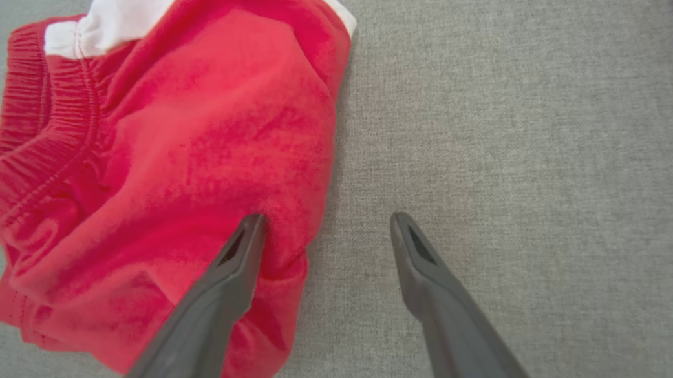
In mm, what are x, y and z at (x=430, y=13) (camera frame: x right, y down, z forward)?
(43, -79, 142)

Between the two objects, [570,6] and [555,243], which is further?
[570,6]

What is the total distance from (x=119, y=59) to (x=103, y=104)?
0.020 meters

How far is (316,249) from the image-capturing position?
5.00 inches

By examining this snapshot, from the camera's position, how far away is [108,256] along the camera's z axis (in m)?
0.103

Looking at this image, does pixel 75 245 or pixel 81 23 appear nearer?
pixel 75 245

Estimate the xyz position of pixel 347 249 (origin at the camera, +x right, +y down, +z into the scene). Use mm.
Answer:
(4, 23, 124)

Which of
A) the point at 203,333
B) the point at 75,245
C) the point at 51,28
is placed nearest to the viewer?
the point at 203,333

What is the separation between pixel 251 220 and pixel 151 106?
64 mm

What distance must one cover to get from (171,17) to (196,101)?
1.47 inches

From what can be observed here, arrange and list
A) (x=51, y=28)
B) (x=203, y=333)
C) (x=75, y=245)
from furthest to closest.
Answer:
(x=51, y=28) > (x=75, y=245) > (x=203, y=333)

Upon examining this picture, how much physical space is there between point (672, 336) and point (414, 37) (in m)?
0.144

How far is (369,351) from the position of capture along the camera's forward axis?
11.7 cm

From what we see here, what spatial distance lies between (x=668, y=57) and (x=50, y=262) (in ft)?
0.768

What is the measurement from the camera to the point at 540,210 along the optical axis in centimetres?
11.3

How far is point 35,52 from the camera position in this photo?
13.3 centimetres

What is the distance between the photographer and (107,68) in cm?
12.9

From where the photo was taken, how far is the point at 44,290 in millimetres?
102

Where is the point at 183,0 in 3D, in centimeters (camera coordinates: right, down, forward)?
(-5.5, -6.8, 11.4)

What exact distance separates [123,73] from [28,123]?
0.047m

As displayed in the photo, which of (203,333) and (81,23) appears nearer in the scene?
(203,333)

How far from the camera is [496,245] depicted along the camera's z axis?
0.372 feet

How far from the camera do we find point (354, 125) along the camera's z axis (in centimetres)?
13.4
